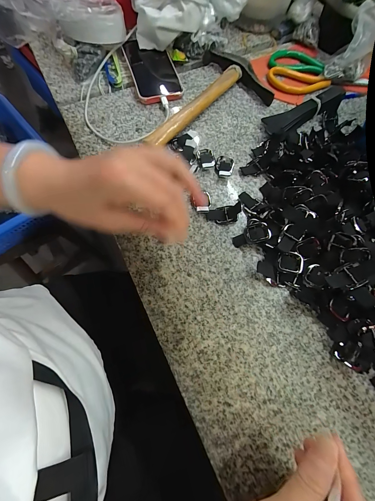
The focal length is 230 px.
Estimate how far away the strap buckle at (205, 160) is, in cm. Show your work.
Edge pixels: (205, 148), (205, 170)
Actual size: about 3.1 cm
Size in pixels = 170 - 148 = 22 px
Depth = focal length * actual size / size in pixels = 230 * 3.1 / 22 = 32.4 cm
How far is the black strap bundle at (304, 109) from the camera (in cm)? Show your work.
Edge pixels: (265, 131), (345, 94)
Actual size: about 13.9 cm
Size in pixels = sqrt((345 - 265)^2 + (131 - 94)^2) = 88 px
Depth = focal length * actual size / size in pixels = 230 * 13.9 / 88 = 36.3 cm
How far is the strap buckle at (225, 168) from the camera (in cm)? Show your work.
Edge pixels: (223, 155), (223, 177)
Actual size: about 3.2 cm
Size in pixels = 177 - 155 = 22 px
Depth = focal length * actual size / size in pixels = 230 * 3.2 / 22 = 33.5 cm
